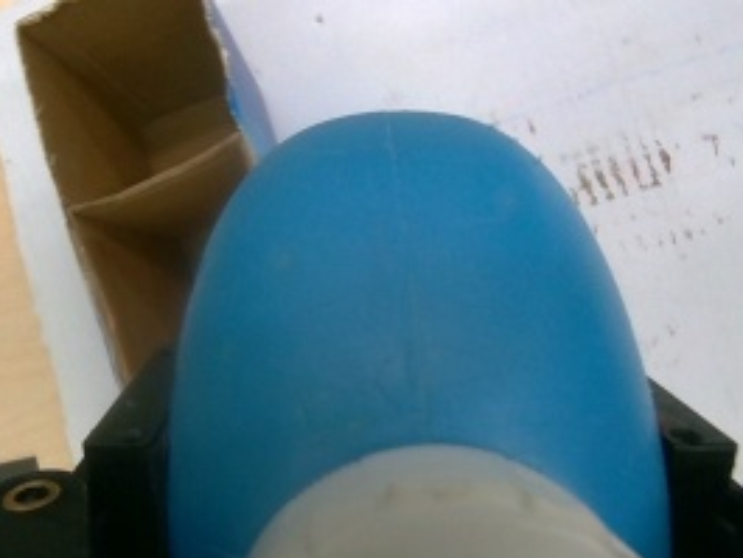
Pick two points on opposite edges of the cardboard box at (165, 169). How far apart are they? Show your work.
Actual size ≈ 9.8 cm
Edges: (63, 198), (244, 148)
Size in the image = √((244 − 63)² + (198 − 148)²) = 188 px
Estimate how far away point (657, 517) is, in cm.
7.4
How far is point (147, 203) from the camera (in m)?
0.327
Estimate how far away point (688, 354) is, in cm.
42.8
